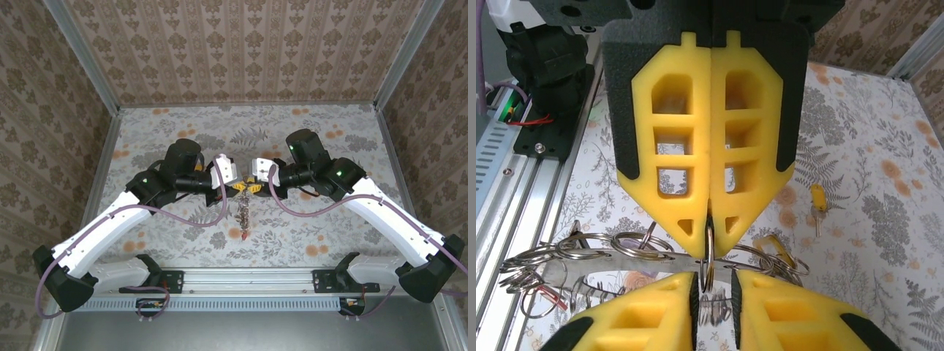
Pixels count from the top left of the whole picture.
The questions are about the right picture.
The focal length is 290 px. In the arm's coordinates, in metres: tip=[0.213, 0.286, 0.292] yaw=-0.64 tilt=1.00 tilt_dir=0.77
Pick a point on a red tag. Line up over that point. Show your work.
Red tag: at (548, 293)
Going straight down, the gripper lands at: (656, 330)
Offset right in the picture ≈ -0.122 m
Offset up in the picture ≈ 0.035 m
Picture right, in the arm's axes = (cos(yaw), sin(yaw)) = (cos(-0.64), sin(-0.64)) = (0.802, -0.597)
Picture up, in the arm's axes = (-sin(yaw), cos(yaw)) = (0.597, 0.802)
Move = offset right × picture right + offset up × picture up = -0.122 × (0.802, -0.597) + 0.035 × (0.597, 0.802) = (-0.077, 0.101) m
Goal = tip + move = (0.213, 0.286) + (-0.077, 0.101) = (0.136, 0.387) m
Length of the move = √((-0.077)² + 0.101²) = 0.127 m
Lined up before the move (within 0.02 m)? 0.127 ≥ 0.02, so no
